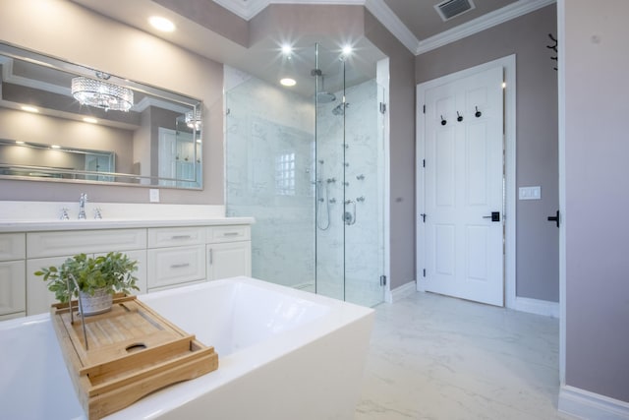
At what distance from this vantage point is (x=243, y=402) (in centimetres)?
58

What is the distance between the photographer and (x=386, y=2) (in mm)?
2771

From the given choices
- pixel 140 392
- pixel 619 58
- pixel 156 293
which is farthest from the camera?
pixel 619 58

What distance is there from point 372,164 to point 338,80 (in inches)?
37.2

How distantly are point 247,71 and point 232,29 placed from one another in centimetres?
59

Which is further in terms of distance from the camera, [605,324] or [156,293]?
[605,324]

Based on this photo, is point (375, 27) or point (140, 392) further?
point (375, 27)

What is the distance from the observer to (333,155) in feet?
10.5

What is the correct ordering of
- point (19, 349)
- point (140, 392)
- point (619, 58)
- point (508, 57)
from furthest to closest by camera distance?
point (508, 57) → point (619, 58) → point (19, 349) → point (140, 392)

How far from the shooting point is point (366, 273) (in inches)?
130

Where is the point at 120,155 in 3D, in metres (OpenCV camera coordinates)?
(-1.51, -0.42, 2.35)

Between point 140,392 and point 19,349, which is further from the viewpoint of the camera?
point 19,349

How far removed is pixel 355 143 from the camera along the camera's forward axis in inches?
133

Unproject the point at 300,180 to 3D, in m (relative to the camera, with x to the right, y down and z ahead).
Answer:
(-0.17, -0.34, 3.50)

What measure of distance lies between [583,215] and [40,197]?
3127mm

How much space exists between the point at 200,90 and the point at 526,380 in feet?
10.9

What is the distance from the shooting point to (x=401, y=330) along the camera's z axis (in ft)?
7.79

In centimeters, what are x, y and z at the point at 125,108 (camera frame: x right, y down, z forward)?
(-150, -80, 238)

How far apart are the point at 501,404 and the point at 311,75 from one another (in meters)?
3.23

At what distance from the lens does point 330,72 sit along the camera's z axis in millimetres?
3008

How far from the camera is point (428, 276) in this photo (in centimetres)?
346

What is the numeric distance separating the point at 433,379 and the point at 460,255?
182 centimetres

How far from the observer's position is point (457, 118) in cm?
323
